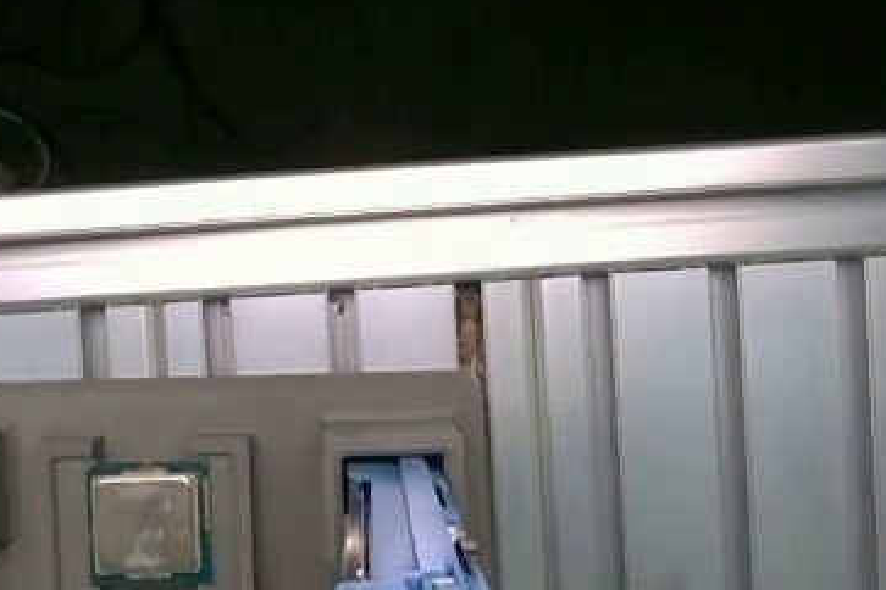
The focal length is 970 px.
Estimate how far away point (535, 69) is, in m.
1.133
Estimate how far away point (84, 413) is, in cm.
30.0
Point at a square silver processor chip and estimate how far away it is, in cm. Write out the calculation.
Position in the image: (145, 508)
Endpoints: (146, 469), (146, 579)
Size in the image = 579 − 469 = 110 px
Real size ≈ 3.3 cm
Depth = focal length × real size ÷ size in the image = 970 × 3.3 ÷ 110 = 29.1 cm
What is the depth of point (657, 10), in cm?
113.0
